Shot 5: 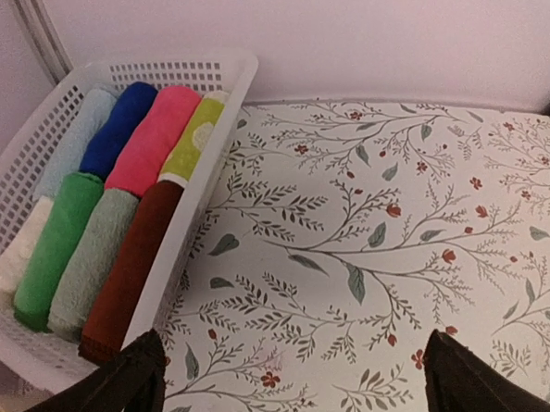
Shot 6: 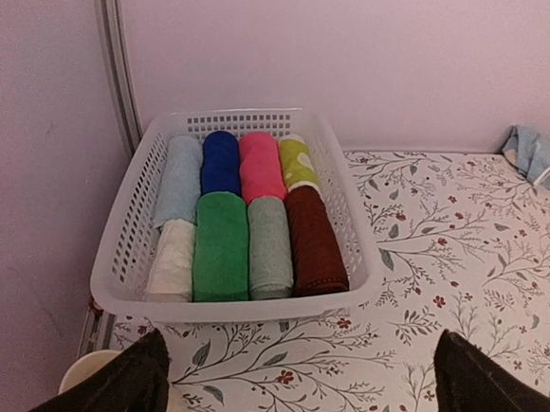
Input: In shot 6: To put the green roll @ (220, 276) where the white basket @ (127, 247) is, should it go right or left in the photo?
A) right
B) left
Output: B)
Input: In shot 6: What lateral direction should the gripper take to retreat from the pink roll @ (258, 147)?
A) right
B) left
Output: A)
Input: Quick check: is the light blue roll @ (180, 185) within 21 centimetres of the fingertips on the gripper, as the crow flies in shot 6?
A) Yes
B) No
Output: B)
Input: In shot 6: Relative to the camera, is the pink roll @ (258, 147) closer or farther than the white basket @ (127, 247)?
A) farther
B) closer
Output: A)
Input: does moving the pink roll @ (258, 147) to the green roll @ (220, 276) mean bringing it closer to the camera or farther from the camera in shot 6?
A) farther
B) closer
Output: B)
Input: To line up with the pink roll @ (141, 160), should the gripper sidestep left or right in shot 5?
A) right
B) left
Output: B)
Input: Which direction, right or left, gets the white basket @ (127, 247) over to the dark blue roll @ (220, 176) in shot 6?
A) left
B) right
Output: B)
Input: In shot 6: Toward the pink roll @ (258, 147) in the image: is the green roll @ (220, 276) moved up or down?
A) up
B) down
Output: A)
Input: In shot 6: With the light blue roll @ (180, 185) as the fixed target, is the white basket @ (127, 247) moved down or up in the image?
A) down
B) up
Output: B)
